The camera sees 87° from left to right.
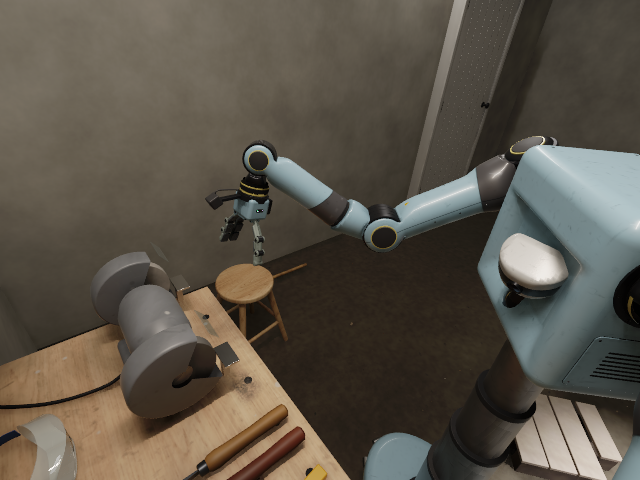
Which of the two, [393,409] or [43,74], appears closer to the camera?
[43,74]

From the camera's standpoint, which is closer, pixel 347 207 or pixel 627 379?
pixel 627 379

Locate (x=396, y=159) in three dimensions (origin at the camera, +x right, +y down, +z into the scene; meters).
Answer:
(0.688, -0.724, 3.013)

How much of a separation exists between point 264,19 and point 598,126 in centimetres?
354.8

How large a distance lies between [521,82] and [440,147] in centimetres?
159.0

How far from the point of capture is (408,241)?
3000mm

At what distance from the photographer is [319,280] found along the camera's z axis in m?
2.457

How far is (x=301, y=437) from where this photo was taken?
2.127 ft

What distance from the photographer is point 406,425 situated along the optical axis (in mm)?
1609

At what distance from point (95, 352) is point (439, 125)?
9.895 ft

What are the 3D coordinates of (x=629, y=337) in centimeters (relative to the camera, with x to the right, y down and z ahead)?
(39.5, 12.4, 42.7)

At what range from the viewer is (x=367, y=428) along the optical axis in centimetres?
158.3

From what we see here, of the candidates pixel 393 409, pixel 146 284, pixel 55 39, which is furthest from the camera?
pixel 393 409

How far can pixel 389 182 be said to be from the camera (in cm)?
311.3

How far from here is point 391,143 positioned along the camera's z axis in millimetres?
2862

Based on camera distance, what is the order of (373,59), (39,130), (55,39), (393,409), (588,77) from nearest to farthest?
(55,39) → (39,130) → (393,409) → (373,59) → (588,77)

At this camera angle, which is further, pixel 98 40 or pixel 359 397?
pixel 359 397

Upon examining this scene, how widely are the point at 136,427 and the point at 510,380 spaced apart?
76.0 cm

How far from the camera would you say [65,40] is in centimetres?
130.6

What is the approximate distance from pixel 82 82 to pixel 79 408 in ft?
4.336

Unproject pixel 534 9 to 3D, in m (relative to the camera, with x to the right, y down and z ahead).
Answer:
(2.094, -2.250, 3.270)

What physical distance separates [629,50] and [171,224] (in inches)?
166.21

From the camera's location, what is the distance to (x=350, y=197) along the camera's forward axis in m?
2.859
